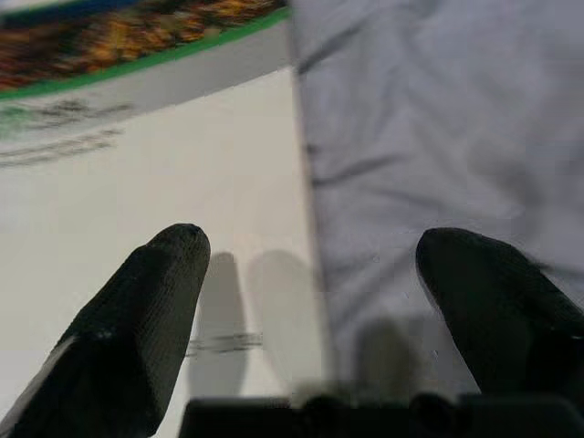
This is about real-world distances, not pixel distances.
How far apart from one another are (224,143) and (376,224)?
0.071 metres

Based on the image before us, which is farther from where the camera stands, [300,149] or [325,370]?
[300,149]

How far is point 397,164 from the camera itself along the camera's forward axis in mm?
133

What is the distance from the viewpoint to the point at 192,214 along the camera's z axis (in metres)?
0.141

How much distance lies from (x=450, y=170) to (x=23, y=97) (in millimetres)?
228

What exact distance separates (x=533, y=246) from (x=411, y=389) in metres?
0.056

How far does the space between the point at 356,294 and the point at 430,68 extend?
3.62 inches

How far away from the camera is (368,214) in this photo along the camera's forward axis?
127 mm

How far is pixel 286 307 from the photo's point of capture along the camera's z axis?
4.64 inches

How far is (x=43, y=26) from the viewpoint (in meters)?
0.238

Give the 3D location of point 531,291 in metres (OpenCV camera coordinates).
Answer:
(0.043, 0.014, 0.066)

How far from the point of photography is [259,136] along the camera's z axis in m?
0.149

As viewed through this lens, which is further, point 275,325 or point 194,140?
point 194,140

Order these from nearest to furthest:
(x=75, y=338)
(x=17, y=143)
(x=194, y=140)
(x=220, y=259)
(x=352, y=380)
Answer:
(x=75, y=338) → (x=352, y=380) → (x=220, y=259) → (x=194, y=140) → (x=17, y=143)

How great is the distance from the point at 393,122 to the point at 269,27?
81 mm

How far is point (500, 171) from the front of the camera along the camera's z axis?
121 millimetres

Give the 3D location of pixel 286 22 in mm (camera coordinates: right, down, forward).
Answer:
(-3, -90, 172)

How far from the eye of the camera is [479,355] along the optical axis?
0.077 m

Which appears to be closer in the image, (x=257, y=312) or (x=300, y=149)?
(x=257, y=312)

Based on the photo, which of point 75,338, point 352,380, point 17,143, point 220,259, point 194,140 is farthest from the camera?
point 17,143

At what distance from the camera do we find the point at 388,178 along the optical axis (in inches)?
5.18

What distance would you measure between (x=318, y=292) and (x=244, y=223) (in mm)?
38

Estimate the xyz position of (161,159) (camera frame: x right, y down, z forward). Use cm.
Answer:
(-5.6, -2.4, 15.8)
